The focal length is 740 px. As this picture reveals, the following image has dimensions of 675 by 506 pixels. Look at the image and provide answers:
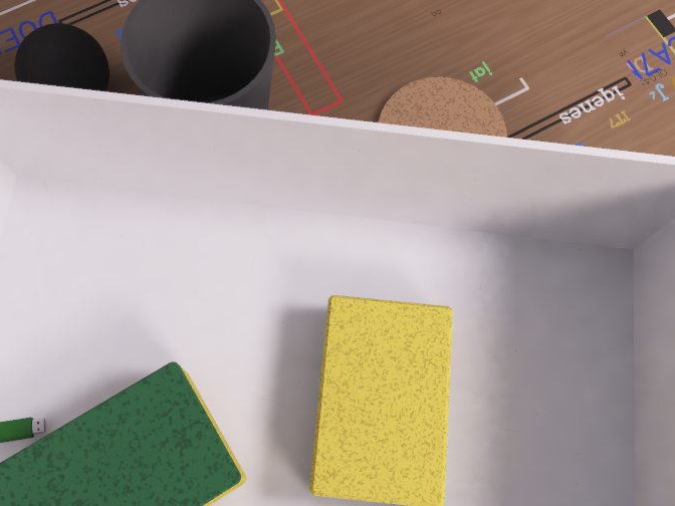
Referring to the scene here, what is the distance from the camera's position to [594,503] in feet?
1.37

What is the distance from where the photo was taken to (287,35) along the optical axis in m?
0.51

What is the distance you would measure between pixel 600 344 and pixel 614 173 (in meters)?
0.12

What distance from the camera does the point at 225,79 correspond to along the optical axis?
47.5 cm

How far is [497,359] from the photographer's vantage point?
442mm

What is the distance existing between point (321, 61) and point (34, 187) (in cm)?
20.6

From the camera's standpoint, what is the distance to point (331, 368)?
40.4 centimetres

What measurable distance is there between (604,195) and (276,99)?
0.718 feet

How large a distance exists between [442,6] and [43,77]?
27.1 cm

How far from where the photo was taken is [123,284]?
1.473ft

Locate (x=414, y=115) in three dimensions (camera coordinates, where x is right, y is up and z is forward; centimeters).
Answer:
(5.1, 9.0, 49.0)

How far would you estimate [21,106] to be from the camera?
0.38m

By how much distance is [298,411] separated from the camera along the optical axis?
0.43 m

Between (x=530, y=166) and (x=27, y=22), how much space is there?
35.8 cm

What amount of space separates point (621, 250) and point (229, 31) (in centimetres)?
27.4

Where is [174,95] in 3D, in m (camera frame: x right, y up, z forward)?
(-0.102, 0.098, 0.460)

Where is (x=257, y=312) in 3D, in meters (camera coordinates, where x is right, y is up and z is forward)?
(-0.048, -0.036, 0.446)

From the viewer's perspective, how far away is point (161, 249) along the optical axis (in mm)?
457
